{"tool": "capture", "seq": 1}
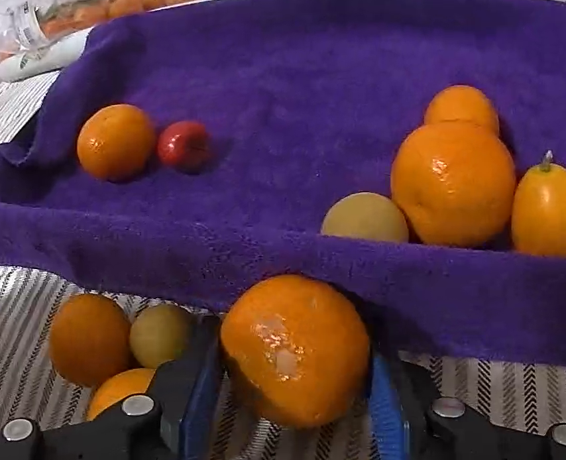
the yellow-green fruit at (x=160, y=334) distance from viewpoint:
12 centimetres
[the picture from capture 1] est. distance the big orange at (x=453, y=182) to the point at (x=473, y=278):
3 centimetres
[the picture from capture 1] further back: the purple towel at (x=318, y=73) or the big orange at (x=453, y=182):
The purple towel
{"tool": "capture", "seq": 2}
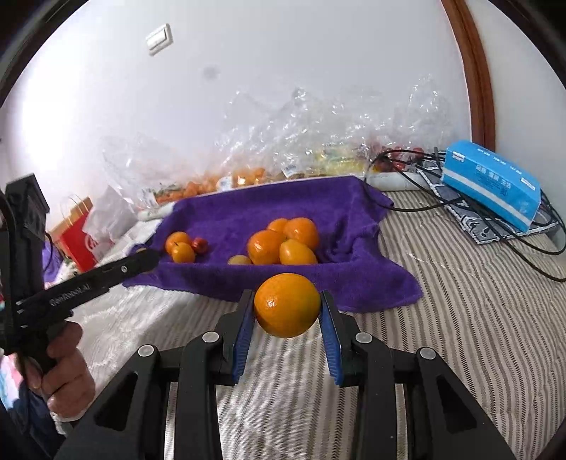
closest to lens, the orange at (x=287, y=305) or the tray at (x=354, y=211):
The orange
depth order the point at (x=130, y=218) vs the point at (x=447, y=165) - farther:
The point at (x=130, y=218)
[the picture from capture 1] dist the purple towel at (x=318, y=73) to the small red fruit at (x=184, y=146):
10 centimetres
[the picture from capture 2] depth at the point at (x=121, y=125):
49 centimetres
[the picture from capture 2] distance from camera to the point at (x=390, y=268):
17 centimetres
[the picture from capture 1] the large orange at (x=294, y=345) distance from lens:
9 centimetres
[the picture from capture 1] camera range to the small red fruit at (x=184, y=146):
18 centimetres
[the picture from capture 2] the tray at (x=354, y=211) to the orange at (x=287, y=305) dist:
17 centimetres
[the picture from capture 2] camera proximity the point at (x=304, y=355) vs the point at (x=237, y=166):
The point at (x=304, y=355)
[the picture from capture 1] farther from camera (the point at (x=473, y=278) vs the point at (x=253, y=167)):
The point at (x=253, y=167)
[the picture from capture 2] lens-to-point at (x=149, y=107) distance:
46 centimetres
